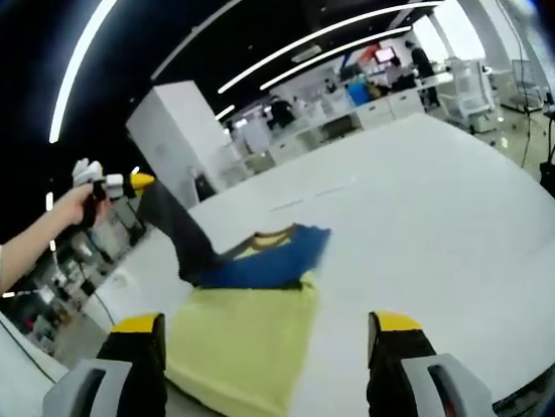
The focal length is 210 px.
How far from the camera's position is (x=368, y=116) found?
207.3 centimetres

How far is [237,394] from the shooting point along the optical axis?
20.0cm

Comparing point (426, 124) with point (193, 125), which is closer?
point (426, 124)

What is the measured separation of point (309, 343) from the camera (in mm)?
236

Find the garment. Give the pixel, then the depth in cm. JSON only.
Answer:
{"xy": [249, 322], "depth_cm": 32.0}

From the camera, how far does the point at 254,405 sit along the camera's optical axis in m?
0.18

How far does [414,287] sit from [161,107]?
3527 mm

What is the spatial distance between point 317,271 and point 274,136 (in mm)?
3029

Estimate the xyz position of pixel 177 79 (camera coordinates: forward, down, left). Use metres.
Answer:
(3.075, -2.402, 1.758)

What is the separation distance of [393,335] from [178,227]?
43.0 centimetres

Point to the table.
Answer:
(470,222)

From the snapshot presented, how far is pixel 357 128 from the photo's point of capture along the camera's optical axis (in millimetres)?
3095

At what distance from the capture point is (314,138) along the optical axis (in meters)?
3.19

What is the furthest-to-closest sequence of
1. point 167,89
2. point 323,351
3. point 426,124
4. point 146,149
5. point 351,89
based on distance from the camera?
point 146,149
point 167,89
point 351,89
point 426,124
point 323,351

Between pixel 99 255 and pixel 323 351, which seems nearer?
pixel 323 351

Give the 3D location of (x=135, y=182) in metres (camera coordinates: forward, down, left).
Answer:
(0.346, -0.054, 0.272)

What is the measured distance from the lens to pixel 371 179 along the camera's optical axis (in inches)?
21.38

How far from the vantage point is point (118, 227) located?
504.9cm

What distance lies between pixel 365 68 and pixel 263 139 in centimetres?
471.0
